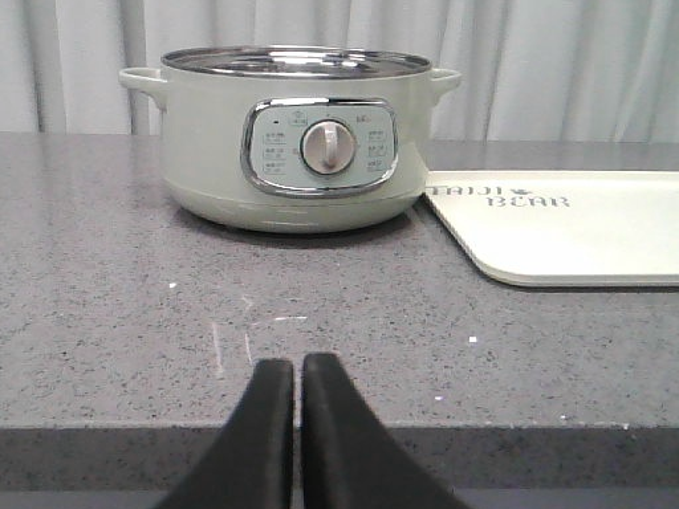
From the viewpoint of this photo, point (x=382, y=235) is 22.1 in away.
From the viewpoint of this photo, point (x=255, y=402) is 3.8 in away.
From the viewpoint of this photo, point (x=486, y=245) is 21.0 in away.
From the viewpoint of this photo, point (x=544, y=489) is 14.1 in away.
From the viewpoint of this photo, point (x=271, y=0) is 32.9 in away.
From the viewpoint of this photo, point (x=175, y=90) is 20.2 in away.
